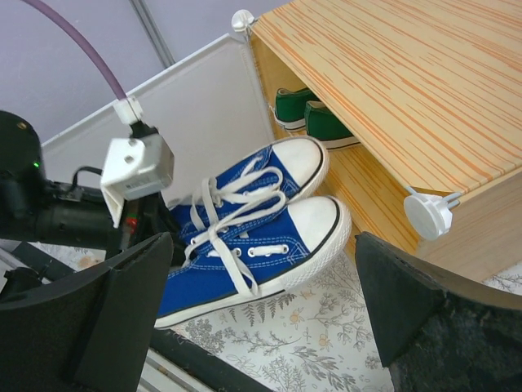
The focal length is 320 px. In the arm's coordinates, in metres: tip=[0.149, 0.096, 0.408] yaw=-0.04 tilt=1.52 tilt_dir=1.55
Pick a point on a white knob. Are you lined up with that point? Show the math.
White knob: pixel (243, 18)
Where the gripper would land if it went straight down: (328, 373)
Error right in the image ≈ -0.050 m
Error up in the image ≈ 0.415 m
Image right, in the arm's axes = (cos(yaw), sin(yaw)) = (cos(-0.04), sin(-0.04)) = (0.999, -0.040)
Image up, in the arm's axes = (-sin(yaw), cos(yaw)) = (0.040, 0.999)
Move = error right × image right + error up × image up = -0.050 × (0.999, -0.040) + 0.415 × (0.040, 0.999) = (-0.033, 0.417) m
Target = tip + move = (0.149, 0.096) + (-0.033, 0.417) = (0.116, 0.513) m
Length of the move = √((-0.033)² + 0.417²) = 0.418 m
Lined up (within 0.02 m)? 0.418 ≥ 0.02, so no
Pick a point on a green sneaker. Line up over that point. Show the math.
Green sneaker: pixel (325, 126)
Where the gripper would land if it went straight down: (328, 373)
Error right in the image ≈ 0.044 m
Error up in the image ≈ 0.303 m
Image right, in the arm's axes = (cos(yaw), sin(yaw)) = (cos(-0.04), sin(-0.04)) = (0.999, -0.040)
Image up, in the arm's axes = (-sin(yaw), cos(yaw)) = (0.040, 0.999)
Move = error right × image right + error up × image up = 0.044 × (0.999, -0.040) + 0.303 × (0.040, 0.999) = (0.056, 0.301) m
Target = tip + move = (0.149, 0.096) + (0.056, 0.301) = (0.205, 0.397) m
Length of the move = √(0.056² + 0.301²) = 0.306 m
Lined up before the move (within 0.02 m)? 0.306 ≥ 0.02, so no
